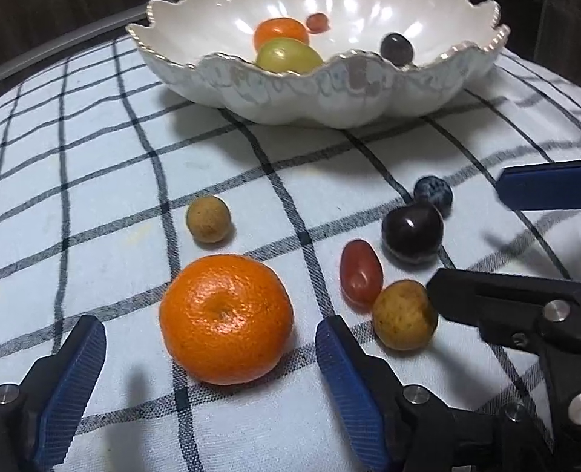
Farther one, the big orange @ (227, 319) or the checked cloth @ (69, 189)?
A: the big orange
B: the checked cloth

B

Farther one, pixel (122, 180) or the blueberry @ (434, 195)?
A: pixel (122, 180)
B: the blueberry @ (434, 195)

A

Farther one, the brown longan @ (403, 316) or the dark cherry @ (413, 232)?
A: the brown longan
B: the dark cherry

B

